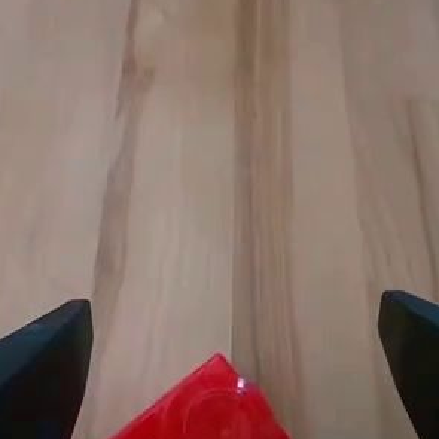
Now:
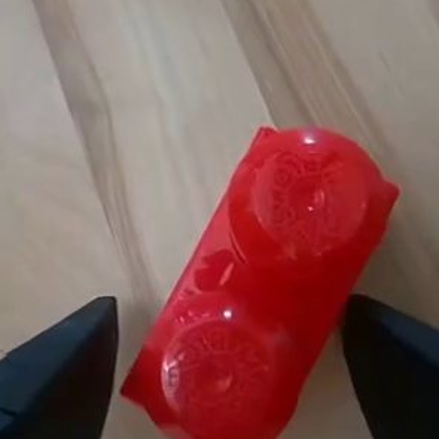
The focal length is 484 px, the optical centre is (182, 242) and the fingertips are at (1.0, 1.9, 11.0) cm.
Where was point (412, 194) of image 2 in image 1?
out of view
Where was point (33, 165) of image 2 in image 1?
[49, 289]
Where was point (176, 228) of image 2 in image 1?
[128, 392]
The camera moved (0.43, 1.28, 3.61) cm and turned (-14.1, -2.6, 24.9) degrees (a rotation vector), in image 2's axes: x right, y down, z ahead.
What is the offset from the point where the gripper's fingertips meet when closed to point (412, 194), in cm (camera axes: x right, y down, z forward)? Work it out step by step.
Same point in image 1: out of view, so can't triangulate
Estimated depth ≈ 10.6 cm
Right of the camera = (x − centre x) × depth ÷ focal length = (412 − 182) × 10.6 ÷ 484 = 5.0 cm
Down from the camera = (y − centre y) × depth ÷ focal length = (194 − 242) × 10.6 ÷ 484 = -1.1 cm
Offset = (right, down, depth) − fingertips = (5.0, -1.1, 10.6) − (1.0, 1.9, 11.0) = (4.0, -3.0, -0.4) cm
Would closing now pinch that exact spot? no
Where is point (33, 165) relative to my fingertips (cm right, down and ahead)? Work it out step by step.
Same point in image 1: (49, 289)
Lens distortion: small
Corrected for the turn = (49, 289) rotated by (14.1, 2.6, -24.9) degrees = (79, 219)
Disparity in y = 219 − 165 = 54 px
Pixels from centre = 219 − 242 = -23 px
Depth = (focal length × move down − pixels from centre × move ahead) ÷ disparity = (484 × 1.28 − (-23) × 3.61) ÷ 54 = (619.52 − (-83.03)) ÷ 54 = 702.55 ÷ 54 = 13.0 cm
Right of the camera = (x − centre x) × depth ÷ focal length = (33 − 182) × 13.0 ÷ 484 = -4.0 cm
Down from the camera = (y − centre y) × depth ÷ focal length = (165 − 242) × 13.0 ÷ 484 = -2.1 cm
Offset = (right, down, depth) − fingertips = (-4.0, -2.1, 13.0) − (1.0, 1.9, 11.0) = (-5.0, -4.0, 2.0) cm
Would closing now pinch that exact spot? no
